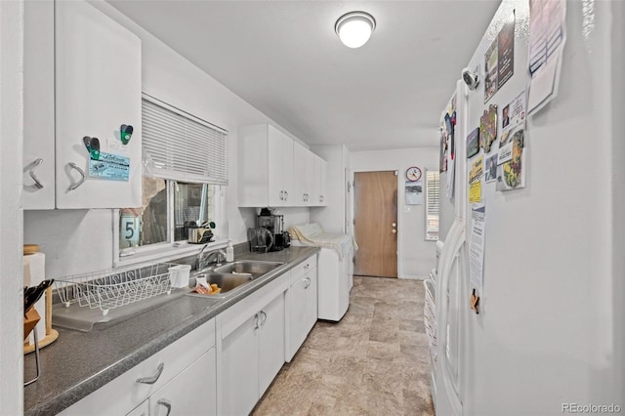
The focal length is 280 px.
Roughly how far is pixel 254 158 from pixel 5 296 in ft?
7.40

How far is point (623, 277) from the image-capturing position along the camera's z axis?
331 millimetres

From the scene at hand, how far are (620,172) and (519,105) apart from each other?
0.28 meters

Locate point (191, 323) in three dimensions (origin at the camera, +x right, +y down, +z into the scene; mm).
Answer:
(-507, 487, 1162)

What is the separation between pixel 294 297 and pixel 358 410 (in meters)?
0.95

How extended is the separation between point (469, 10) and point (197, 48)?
1629mm

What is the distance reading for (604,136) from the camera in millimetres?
345

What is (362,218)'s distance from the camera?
5.33 m

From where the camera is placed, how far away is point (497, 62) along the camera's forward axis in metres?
0.67

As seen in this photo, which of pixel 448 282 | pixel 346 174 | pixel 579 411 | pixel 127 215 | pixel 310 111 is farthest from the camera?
pixel 346 174

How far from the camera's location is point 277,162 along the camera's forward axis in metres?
2.73

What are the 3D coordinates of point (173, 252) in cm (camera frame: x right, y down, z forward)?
(-94, 30, 186)

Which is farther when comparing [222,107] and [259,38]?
[222,107]

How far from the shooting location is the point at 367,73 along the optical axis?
2164 millimetres

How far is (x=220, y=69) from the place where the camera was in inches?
83.4

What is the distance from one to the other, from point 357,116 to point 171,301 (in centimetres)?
269

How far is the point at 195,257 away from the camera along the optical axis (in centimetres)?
207

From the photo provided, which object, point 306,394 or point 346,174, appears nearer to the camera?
point 306,394

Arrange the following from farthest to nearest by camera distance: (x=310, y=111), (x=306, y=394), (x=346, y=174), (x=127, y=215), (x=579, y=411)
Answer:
(x=346, y=174) > (x=310, y=111) > (x=306, y=394) > (x=127, y=215) > (x=579, y=411)

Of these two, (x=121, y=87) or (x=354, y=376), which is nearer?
(x=121, y=87)

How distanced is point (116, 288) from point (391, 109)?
284 cm

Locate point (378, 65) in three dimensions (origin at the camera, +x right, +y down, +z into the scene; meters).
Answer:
(0.49, -1.05, 2.04)

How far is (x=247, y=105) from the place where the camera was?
2.79 meters
